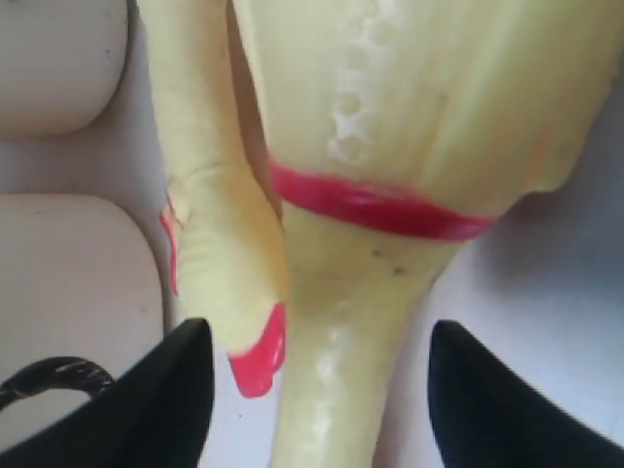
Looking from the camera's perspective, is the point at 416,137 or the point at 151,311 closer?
the point at 416,137

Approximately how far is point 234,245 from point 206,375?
5.6 centimetres

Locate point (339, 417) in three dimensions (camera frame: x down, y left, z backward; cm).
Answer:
(4.2, -0.6, -12.7)

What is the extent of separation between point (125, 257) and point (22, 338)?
0.157ft

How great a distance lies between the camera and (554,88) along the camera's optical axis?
92mm

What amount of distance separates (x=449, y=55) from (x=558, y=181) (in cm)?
3.8

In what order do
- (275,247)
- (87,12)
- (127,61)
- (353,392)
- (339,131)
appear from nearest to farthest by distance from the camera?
(339,131) → (353,392) → (275,247) → (87,12) → (127,61)

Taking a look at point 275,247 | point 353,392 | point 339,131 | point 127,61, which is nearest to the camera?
point 339,131

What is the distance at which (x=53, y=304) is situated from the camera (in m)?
0.19

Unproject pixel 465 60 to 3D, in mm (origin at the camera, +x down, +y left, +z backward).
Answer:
(-29, -26, -91)

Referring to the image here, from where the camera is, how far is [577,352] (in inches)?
5.19

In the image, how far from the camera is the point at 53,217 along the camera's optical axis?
20.6 centimetres

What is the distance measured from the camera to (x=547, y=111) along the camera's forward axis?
0.10m

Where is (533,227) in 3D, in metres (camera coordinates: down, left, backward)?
(-0.002, -0.055, -0.136)

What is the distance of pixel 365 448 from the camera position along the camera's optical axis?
135 mm

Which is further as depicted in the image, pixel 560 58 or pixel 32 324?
pixel 32 324

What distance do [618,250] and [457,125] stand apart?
0.188ft

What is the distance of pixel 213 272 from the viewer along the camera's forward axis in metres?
0.16

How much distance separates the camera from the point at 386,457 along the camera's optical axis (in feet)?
0.55

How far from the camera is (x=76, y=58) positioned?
0.703 feet

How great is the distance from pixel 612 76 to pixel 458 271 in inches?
2.52

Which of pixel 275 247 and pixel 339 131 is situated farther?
pixel 275 247
